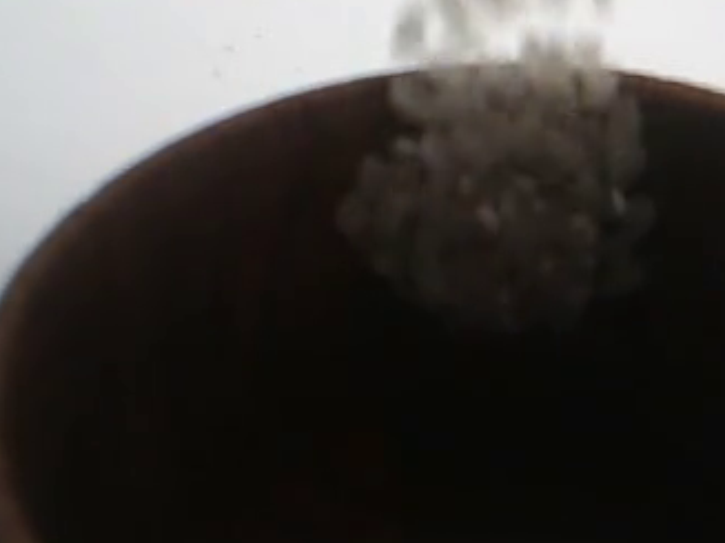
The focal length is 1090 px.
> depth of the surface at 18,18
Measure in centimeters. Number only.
31.1
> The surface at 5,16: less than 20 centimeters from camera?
No.
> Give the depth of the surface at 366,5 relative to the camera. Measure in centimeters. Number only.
28.9
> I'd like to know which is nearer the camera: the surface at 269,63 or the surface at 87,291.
surface at 87,291
